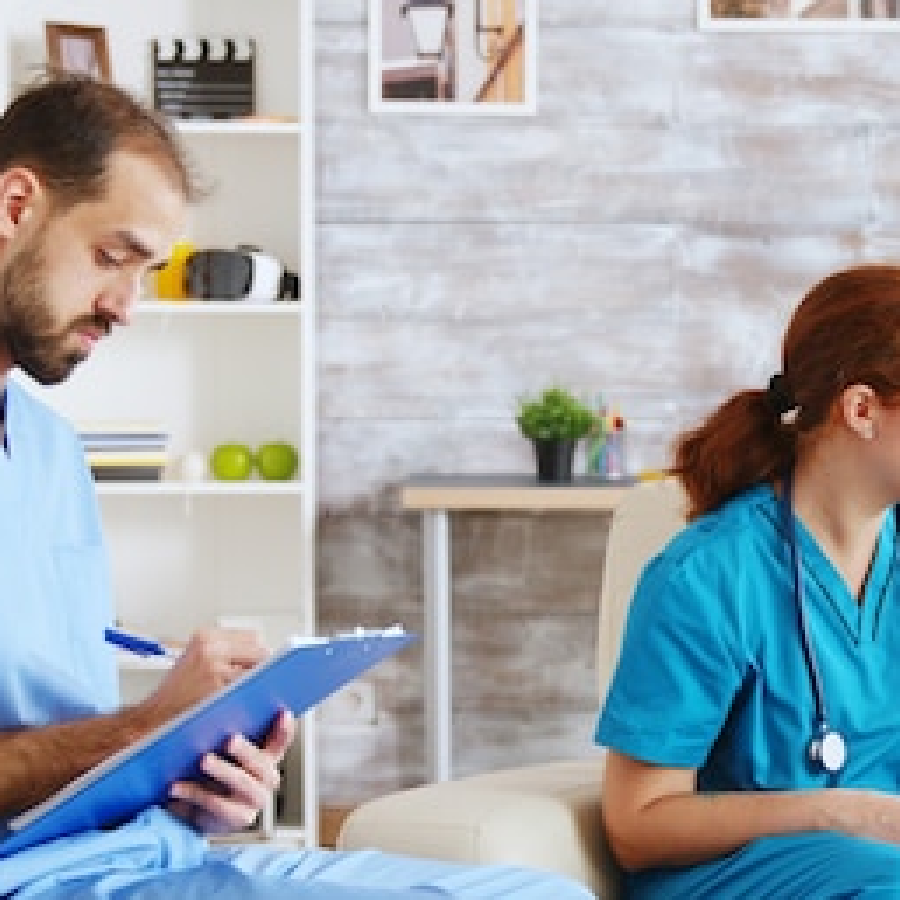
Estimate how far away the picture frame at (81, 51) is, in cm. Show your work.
Endpoints: (45, 51), (109, 51)
Actual span ≈ 13.1 cm
Span in the image = 109 - 45 = 64 px
Focal length ≈ 2870 px
Depth = focal length · actual span / span in the image = 2870 · 13.1 / 64 = 587.5 cm
